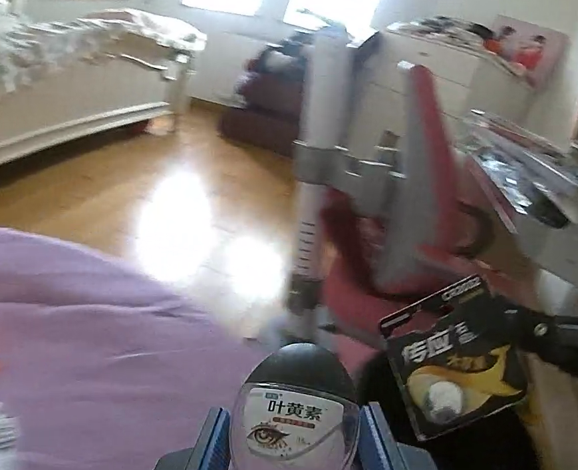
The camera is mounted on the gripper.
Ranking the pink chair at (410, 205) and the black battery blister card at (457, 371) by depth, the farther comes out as the pink chair.
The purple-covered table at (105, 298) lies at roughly 27.1cm from the camera.
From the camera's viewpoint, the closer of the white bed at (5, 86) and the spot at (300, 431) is the spot at (300, 431).
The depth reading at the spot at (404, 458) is 8.2cm.
